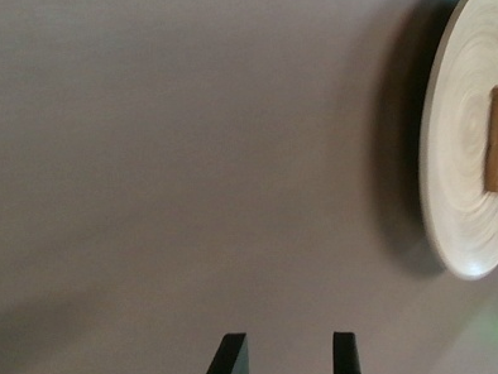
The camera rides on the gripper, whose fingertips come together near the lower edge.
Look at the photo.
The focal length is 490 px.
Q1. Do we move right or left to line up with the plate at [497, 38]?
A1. right

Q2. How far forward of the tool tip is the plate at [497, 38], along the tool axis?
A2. about 33.9 centimetres

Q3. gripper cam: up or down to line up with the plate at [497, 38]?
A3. up

